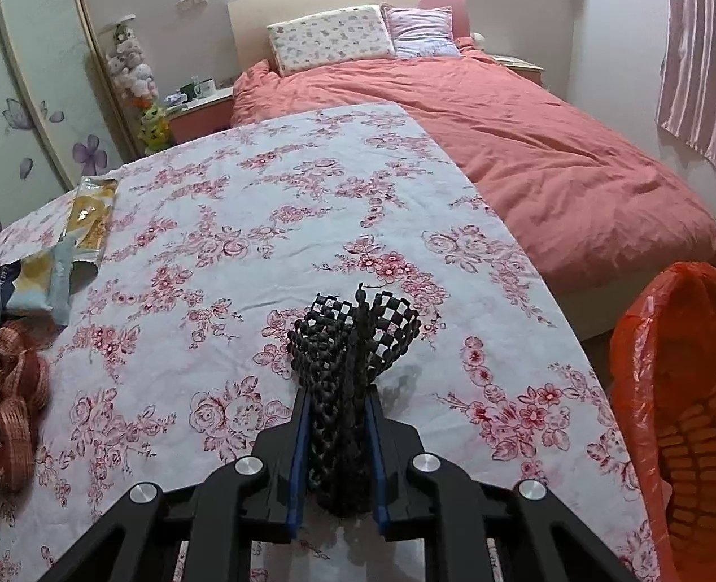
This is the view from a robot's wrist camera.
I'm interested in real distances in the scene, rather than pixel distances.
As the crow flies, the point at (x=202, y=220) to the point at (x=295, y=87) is 1.401 meters.
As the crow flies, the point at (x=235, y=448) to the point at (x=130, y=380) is 0.068 meters.
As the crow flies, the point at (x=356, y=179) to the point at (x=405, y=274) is 0.097 meters.
